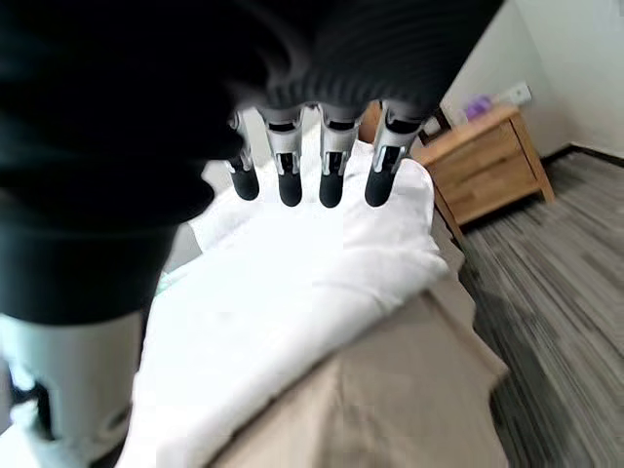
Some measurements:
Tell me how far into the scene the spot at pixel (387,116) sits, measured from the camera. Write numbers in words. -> eleven centimetres
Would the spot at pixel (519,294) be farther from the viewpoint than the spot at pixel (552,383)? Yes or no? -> yes
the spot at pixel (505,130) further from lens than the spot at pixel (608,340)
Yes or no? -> yes
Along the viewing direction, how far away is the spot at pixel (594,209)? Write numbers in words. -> one hundred eleven centimetres
